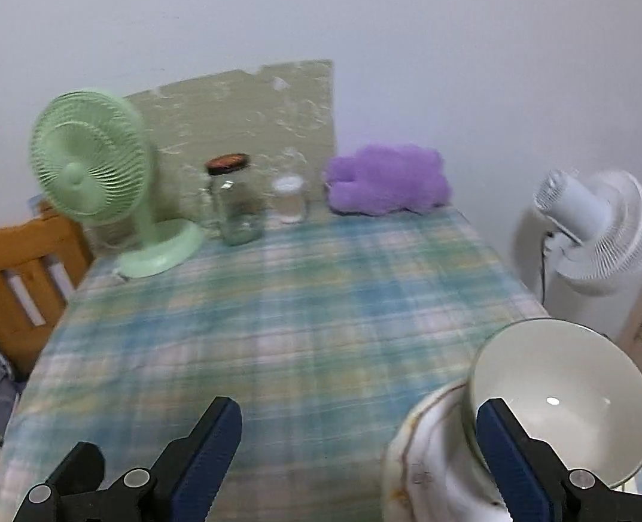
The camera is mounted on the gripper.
Where along the depth axis is the spot at pixel [204, 214], counting from the camera? (Unit: centimeters) No need to be exact. approx. 72 cm
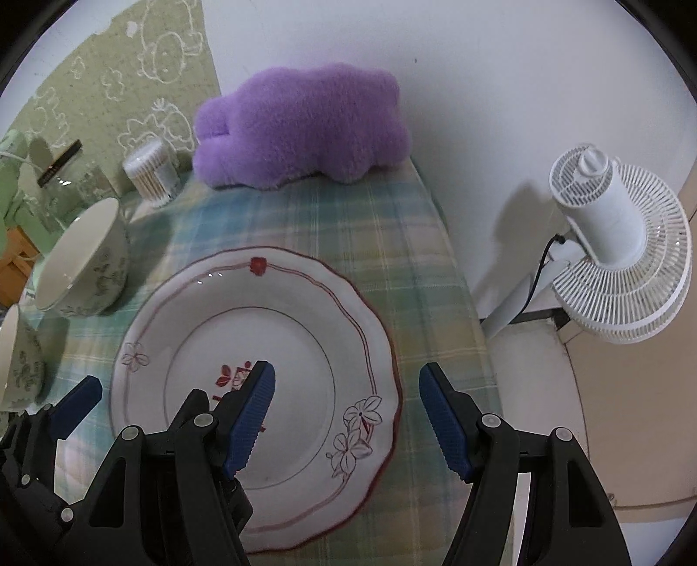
Where along the depth axis is the spot at pixel [459, 172], counting from the camera? (Unit: centimeters) No need to be exact. approx. 35 cm
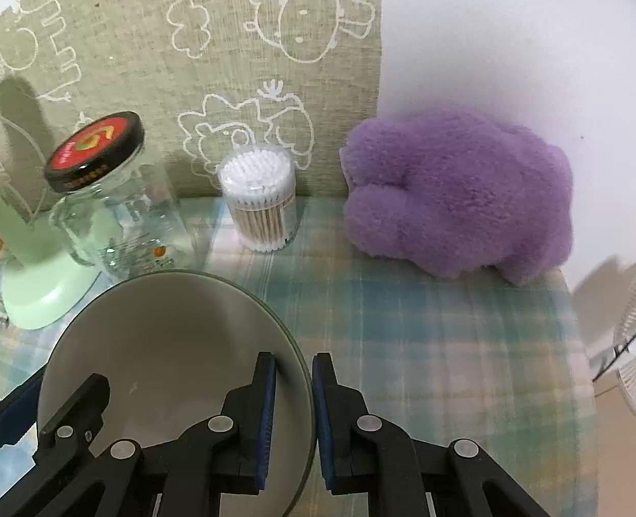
Where along the depth axis is the spot at pixel [105, 66], counting from the camera? (Unit: centimeters) No need to be exact. approx. 20 cm
